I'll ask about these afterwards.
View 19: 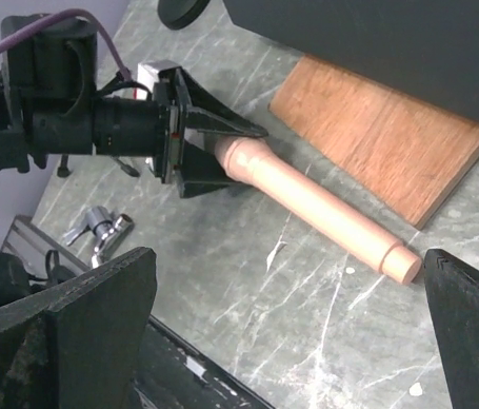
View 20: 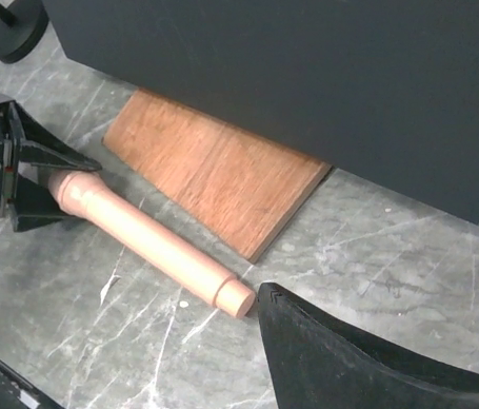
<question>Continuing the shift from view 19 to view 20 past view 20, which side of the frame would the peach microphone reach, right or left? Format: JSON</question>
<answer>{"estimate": "left"}</answer>
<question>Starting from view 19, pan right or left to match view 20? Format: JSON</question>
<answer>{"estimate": "right"}</answer>
